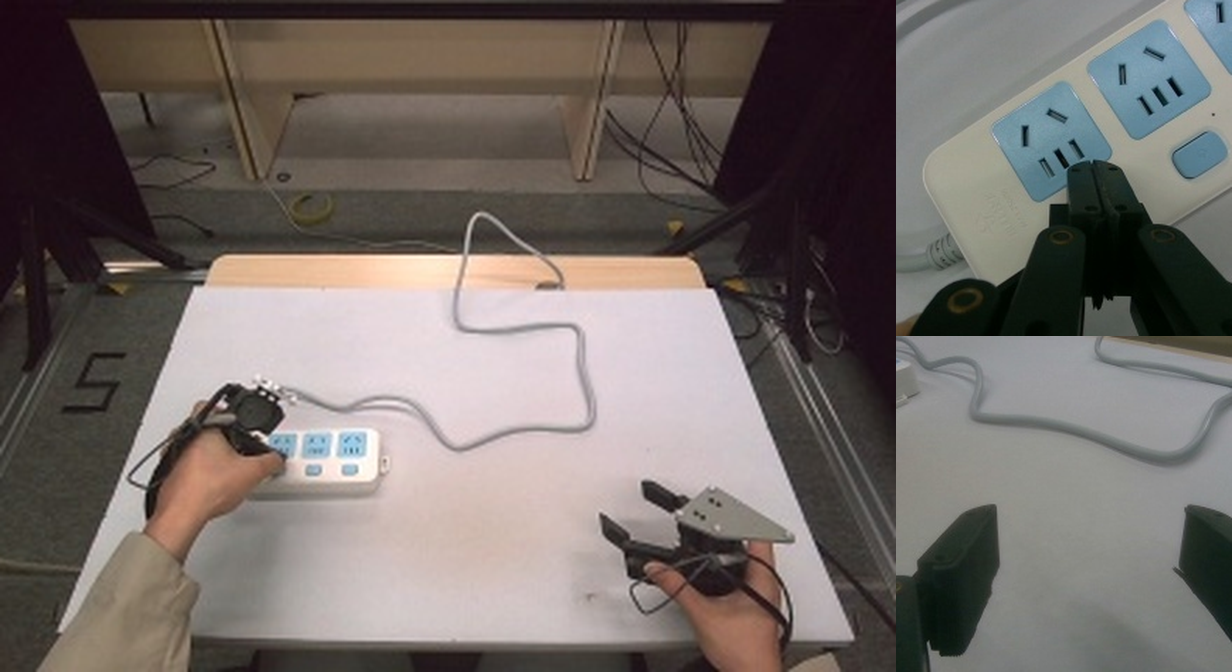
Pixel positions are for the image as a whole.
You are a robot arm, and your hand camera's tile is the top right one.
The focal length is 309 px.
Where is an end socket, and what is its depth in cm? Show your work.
Location: (1051, 138)
Edge pixels: (1012, 166), (1090, 116)
Size in the image = sqrt((1090 - 1012)**2 + (166 - 116)**2) = 93 px
True size ~ 3.4 cm
Depth = focal length * true size / size in the image = 309 * 3.4 / 93 = 11.3 cm
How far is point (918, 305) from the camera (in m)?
0.142
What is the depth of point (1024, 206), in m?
0.112
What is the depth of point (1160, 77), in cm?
11.2
